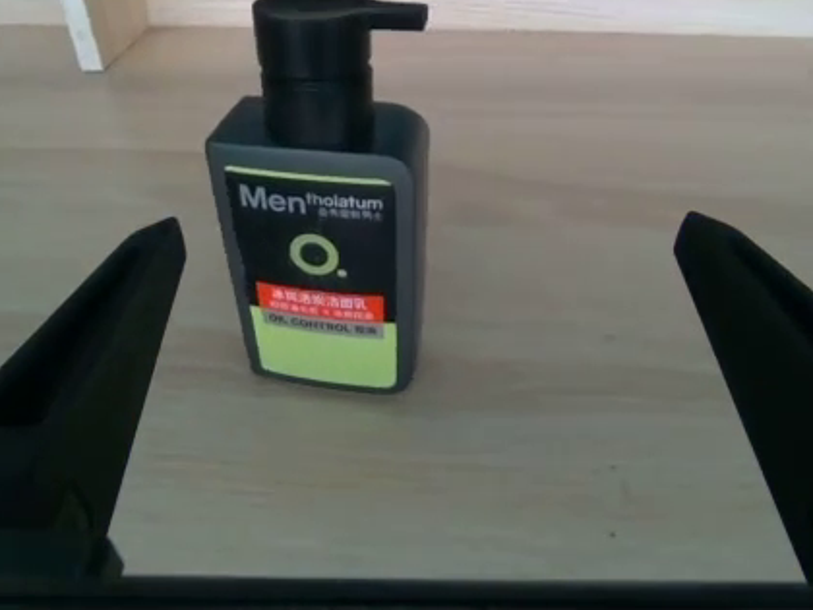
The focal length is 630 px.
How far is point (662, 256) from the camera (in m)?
0.305
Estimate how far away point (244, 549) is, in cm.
19.8
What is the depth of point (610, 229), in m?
0.323
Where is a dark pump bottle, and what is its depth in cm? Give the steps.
Pixel: (316, 148)
Edge pixels: (213, 190), (424, 190)
Span in the image = 424 - 213 = 211 px
True span ≈ 6.7 cm
Depth = focal length * true span / span in the image = 630 * 6.7 / 211 = 20.0 cm
